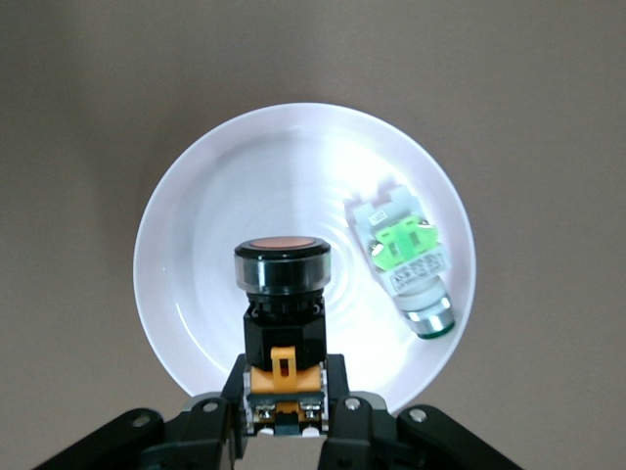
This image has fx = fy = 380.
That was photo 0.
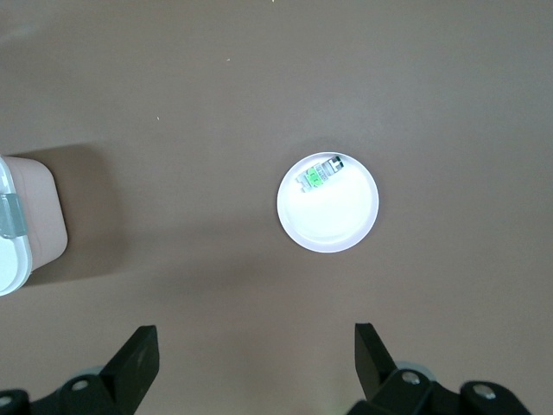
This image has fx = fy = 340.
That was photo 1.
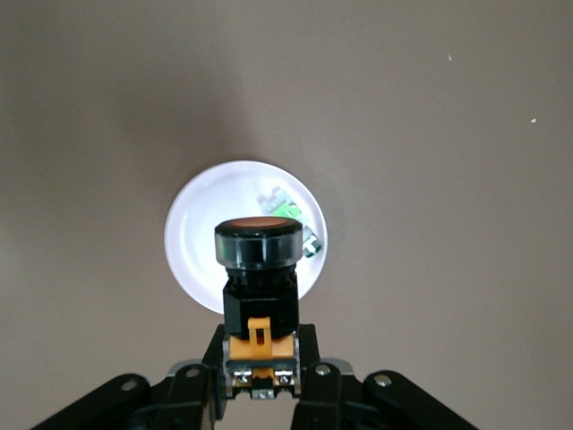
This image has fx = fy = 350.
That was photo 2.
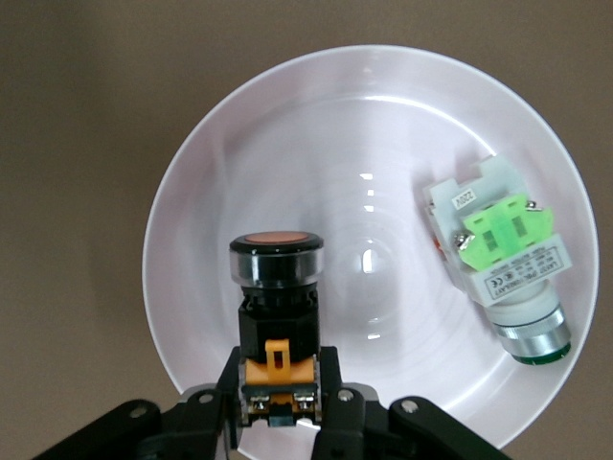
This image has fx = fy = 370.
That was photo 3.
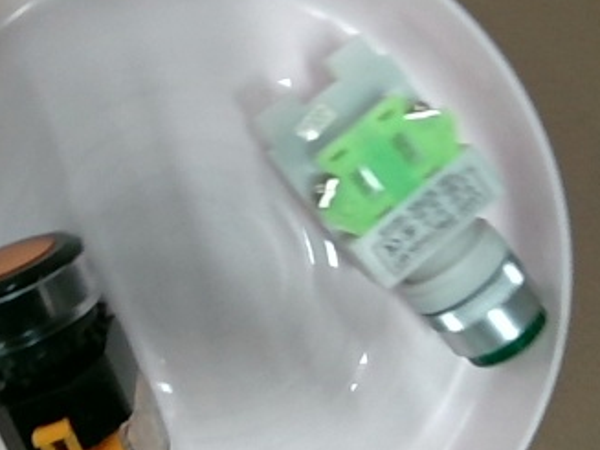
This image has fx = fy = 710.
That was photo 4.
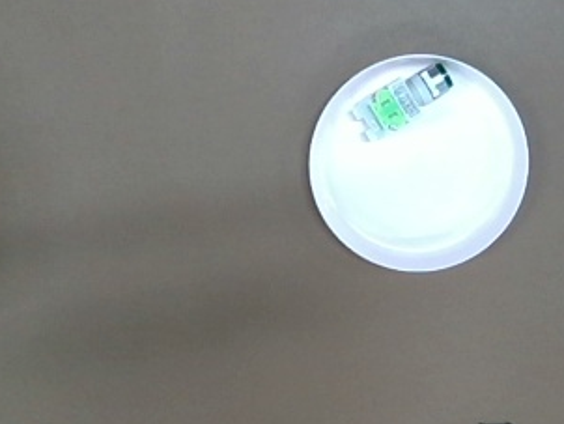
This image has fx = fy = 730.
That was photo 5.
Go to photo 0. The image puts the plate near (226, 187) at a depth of 21 cm.
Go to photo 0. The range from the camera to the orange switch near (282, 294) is 12 cm.
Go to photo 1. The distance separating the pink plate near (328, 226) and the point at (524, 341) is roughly 45 cm.
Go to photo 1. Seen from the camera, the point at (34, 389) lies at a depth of 70 cm.
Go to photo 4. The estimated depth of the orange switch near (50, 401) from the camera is 15 cm.
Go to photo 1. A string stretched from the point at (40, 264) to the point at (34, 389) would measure 33 cm.
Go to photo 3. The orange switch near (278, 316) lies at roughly 12 cm from the camera.
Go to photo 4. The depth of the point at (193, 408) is 19 cm.
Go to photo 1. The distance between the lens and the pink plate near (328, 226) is 63 cm.
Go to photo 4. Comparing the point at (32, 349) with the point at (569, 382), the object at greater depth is the point at (569, 382).
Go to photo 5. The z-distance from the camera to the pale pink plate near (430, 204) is 62 cm.
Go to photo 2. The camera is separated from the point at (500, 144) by 41 cm.
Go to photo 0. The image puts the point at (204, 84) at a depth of 20 cm.
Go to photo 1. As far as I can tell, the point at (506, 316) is 64 cm from the camera.
